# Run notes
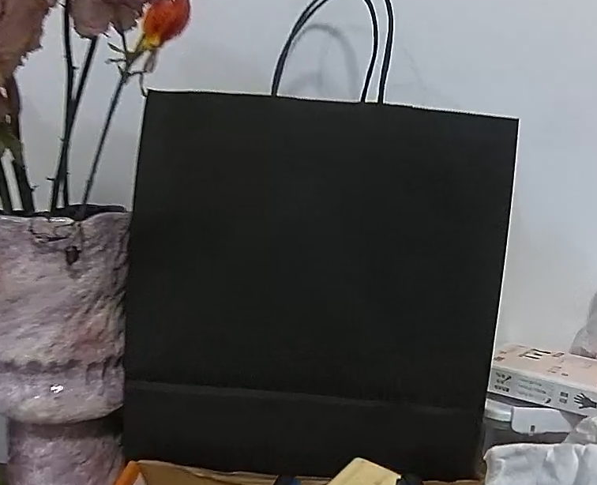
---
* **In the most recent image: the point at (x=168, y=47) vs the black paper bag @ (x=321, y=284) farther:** The point at (x=168, y=47)
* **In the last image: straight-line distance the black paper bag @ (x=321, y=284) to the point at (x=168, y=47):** 253 millimetres
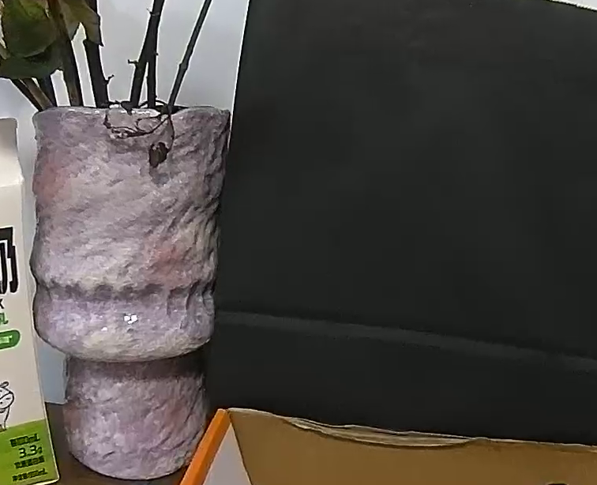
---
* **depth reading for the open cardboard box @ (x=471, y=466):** 319 millimetres
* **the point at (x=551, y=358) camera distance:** 309 millimetres
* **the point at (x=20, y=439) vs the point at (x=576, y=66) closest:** The point at (x=576, y=66)
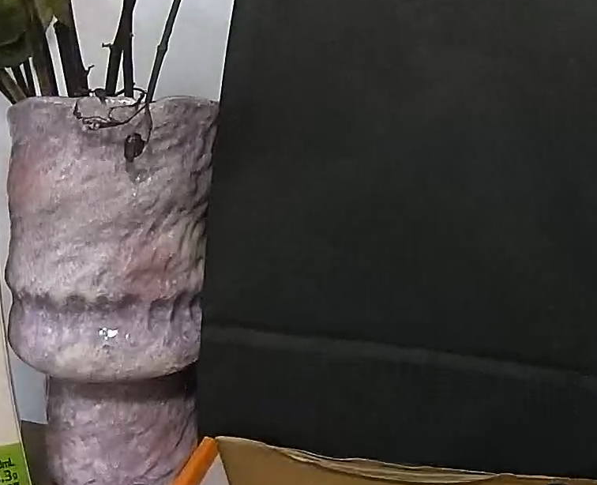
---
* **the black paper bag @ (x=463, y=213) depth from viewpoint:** 263 millimetres
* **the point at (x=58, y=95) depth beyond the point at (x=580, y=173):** 41 millimetres
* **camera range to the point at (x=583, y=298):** 254 millimetres
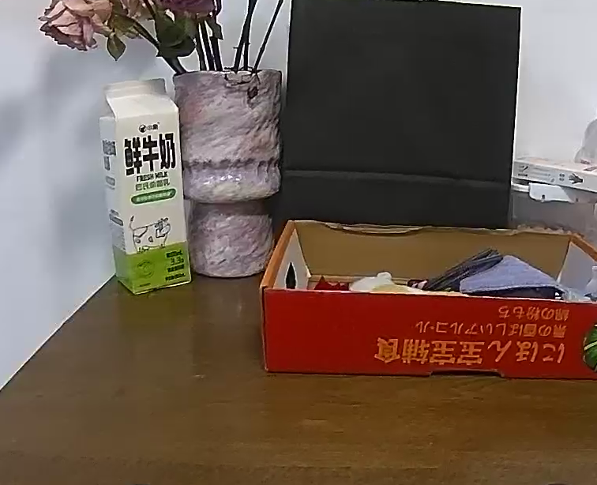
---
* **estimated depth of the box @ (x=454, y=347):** 437 millimetres
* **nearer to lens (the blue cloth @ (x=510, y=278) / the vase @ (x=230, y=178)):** The blue cloth
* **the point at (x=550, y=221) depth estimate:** 646 millimetres
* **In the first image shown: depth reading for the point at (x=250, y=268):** 385 millimetres
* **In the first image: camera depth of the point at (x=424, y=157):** 371 millimetres
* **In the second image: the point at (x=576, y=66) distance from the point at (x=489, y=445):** 221 millimetres
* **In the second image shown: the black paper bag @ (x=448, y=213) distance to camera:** 309 millimetres
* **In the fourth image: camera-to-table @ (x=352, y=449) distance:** 358 millimetres
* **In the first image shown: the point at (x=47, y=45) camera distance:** 481 millimetres
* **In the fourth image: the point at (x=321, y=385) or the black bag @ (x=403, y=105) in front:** The point at (x=321, y=385)
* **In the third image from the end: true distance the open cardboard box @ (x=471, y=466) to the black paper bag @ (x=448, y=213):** 149 millimetres
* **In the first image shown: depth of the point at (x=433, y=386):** 380 millimetres
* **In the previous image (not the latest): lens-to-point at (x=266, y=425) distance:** 290 millimetres
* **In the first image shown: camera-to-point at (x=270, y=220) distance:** 384 millimetres
